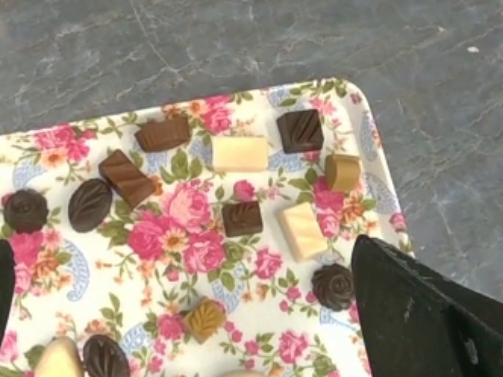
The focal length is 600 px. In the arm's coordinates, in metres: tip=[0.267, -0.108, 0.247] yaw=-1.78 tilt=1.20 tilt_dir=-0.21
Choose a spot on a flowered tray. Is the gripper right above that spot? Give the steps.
Flowered tray: pixel (121, 280)
Going straight down, the gripper lands at: (181, 327)
Gap right in the picture ≈ -0.038 m
Gap up in the picture ≈ 0.029 m
Picture right, in the arm's axes = (cos(yaw), sin(yaw)) = (cos(-1.78), sin(-1.78)) = (-0.208, -0.978)
Picture up, in the arm's axes = (-sin(yaw), cos(yaw)) = (0.978, -0.208)
Move = gap right · picture right + gap up · picture up = -0.038 · (-0.208, -0.978) + 0.029 · (0.978, -0.208) = (0.036, 0.031) m
New position = tip + move = (0.267, -0.108) + (0.036, 0.031) = (0.303, -0.077) m
Length of the move = √(0.036² + 0.031²) = 0.048 m
Lined up (within 0.02 m)? 0.048 ≥ 0.02, so no
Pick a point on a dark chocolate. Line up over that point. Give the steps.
Dark chocolate: pixel (299, 126)
Going straight down, the gripper lands at: (181, 327)
Gap right in the picture ≈ 0.077 m
Gap up in the picture ≈ 0.129 m
Picture right, in the arm's axes = (cos(yaw), sin(yaw)) = (cos(-1.78), sin(-1.78)) = (-0.208, -0.978)
Picture up, in the arm's axes = (-sin(yaw), cos(yaw)) = (0.978, -0.208)
Move = gap right · picture right + gap up · picture up = 0.077 · (-0.208, -0.978) + 0.129 · (0.978, -0.208) = (0.110, -0.102) m
New position = tip + move = (0.267, -0.108) + (0.110, -0.102) = (0.377, -0.210) m
Length of the move = √(0.110² + (-0.102)²) = 0.150 m
Lined up already (within 0.02 m)? 0.150 ≥ 0.02, so no
